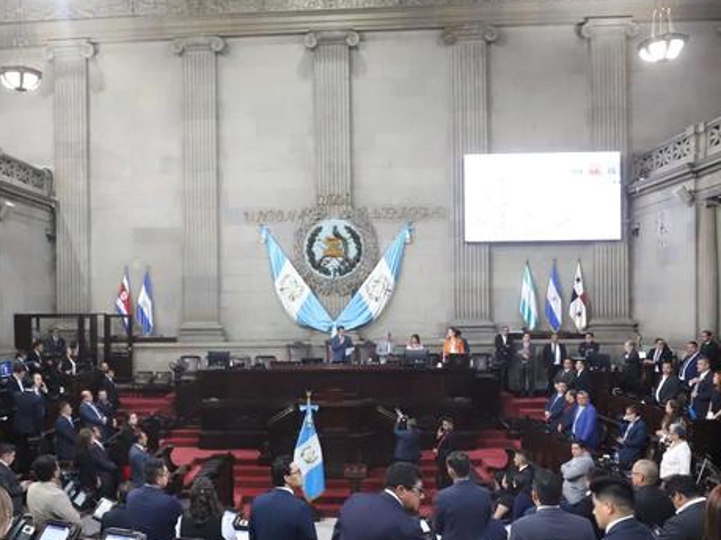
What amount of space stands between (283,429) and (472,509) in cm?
644

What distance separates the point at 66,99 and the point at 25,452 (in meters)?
10.9

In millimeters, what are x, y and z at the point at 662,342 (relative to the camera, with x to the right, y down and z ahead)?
(5452, 1382, 13880)

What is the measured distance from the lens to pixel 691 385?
39.0 feet

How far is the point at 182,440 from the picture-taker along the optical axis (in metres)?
12.3

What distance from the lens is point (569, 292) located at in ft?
58.7

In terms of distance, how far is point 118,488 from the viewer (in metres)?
8.34

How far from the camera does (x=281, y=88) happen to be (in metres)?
18.5

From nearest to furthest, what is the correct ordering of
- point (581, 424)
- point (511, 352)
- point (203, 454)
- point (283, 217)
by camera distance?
point (581, 424)
point (203, 454)
point (511, 352)
point (283, 217)

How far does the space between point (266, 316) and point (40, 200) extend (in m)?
6.26

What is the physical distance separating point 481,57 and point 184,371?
10.7 meters

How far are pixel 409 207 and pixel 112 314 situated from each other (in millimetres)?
7748

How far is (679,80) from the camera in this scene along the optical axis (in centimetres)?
1877

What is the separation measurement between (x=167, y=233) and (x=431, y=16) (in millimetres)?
8450

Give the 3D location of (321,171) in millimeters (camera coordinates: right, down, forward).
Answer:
(-1050, -2417, 18208)

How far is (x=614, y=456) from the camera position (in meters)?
10.2

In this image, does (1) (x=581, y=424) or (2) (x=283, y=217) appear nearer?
(1) (x=581, y=424)

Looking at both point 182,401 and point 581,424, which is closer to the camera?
point 581,424

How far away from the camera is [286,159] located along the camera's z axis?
18.4 meters

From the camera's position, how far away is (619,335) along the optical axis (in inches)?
700

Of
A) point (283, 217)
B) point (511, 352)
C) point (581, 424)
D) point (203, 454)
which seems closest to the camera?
point (581, 424)

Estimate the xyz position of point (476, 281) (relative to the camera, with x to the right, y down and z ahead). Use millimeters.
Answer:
(2742, 327, 17972)

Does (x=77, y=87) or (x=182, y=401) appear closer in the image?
(x=182, y=401)
